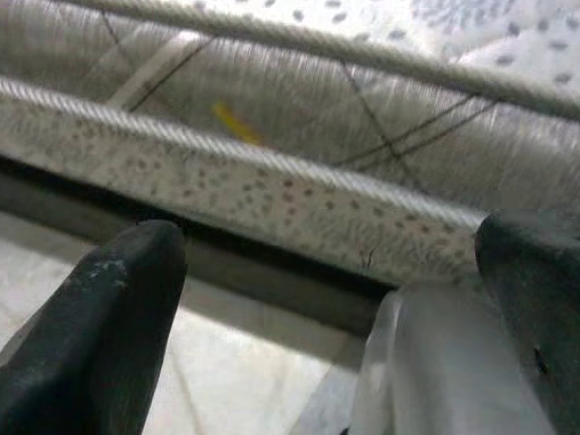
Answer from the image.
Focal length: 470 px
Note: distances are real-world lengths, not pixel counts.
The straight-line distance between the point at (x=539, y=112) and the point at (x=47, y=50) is 26.8 centimetres.
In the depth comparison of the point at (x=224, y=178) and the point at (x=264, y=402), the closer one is the point at (x=224, y=178).
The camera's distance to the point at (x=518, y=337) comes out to 8.3 centimetres.
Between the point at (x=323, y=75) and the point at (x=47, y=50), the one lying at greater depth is the point at (x=47, y=50).
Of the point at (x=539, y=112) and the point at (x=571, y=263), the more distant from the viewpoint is the point at (x=539, y=112).
